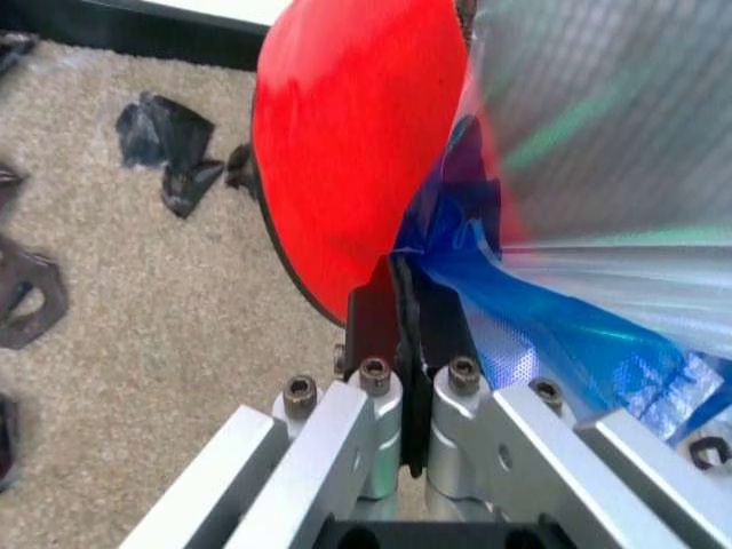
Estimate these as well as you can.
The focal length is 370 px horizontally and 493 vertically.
* **nearer the camera, the point at 20,295 or the point at 438,352:** The point at 438,352
* **depth to the point at 61,164:** 34 centimetres
* **closer to viewer the point at 154,318 vs the point at 285,308:** The point at 154,318
* **camera-to-point at 546,506 distance:** 7 centimetres
* **true distance the point at 61,164 to the point at 546,506:** 43 centimetres
* **the point at 438,352 to the point at 154,318 dist:** 32 centimetres
* **the point at 453,304 distance from lens:** 11 centimetres
